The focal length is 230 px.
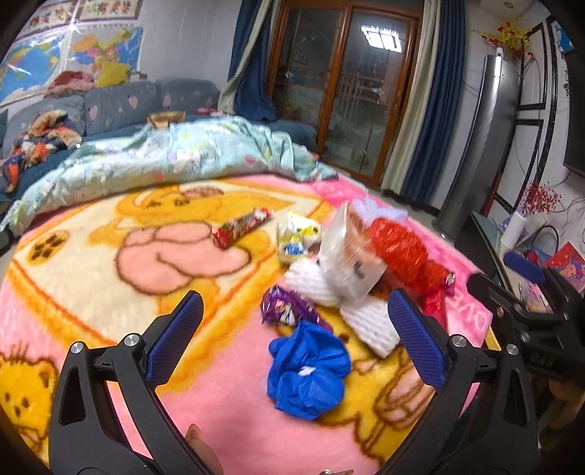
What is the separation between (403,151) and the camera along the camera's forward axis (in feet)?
6.25

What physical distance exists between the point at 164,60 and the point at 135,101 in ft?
2.88

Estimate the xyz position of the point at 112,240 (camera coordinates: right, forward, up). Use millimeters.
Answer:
(-261, 250, -11)

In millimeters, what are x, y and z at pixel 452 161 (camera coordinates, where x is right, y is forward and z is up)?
(1610, 1759, 718)

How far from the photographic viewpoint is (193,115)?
2193 millimetres

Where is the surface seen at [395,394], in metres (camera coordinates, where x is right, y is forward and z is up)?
(0.093, 0.148, -0.146)

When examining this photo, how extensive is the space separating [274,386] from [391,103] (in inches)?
105.34

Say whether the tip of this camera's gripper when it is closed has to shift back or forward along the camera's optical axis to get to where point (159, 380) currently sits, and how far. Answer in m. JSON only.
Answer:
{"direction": "back", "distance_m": 0.072}

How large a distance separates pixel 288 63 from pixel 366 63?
97.9 centimetres

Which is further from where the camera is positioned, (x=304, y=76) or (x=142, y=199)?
(x=304, y=76)

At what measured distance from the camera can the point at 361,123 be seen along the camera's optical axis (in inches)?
90.42

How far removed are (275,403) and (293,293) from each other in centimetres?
9.8

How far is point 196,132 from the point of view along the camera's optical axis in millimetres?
505

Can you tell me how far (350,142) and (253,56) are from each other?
159.7 cm

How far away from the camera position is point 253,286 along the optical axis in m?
0.24

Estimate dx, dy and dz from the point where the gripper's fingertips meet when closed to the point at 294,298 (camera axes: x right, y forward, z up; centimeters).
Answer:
(0.3, 6.3, -2.3)

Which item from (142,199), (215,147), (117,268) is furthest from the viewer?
(215,147)

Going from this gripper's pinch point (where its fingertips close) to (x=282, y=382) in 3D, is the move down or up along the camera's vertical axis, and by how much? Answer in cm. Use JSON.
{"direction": "down", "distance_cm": 7.1}

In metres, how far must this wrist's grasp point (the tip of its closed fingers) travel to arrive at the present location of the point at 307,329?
0.05

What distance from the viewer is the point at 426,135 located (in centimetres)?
168.5

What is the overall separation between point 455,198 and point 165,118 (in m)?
2.14

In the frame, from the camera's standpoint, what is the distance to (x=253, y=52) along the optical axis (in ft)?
6.60

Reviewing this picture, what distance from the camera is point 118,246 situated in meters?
0.24

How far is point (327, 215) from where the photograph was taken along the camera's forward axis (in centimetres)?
40.7

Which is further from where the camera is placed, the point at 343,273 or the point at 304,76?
the point at 304,76

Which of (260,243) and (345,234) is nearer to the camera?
(345,234)

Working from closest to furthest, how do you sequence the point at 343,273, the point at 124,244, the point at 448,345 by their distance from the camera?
1. the point at 448,345
2. the point at 343,273
3. the point at 124,244
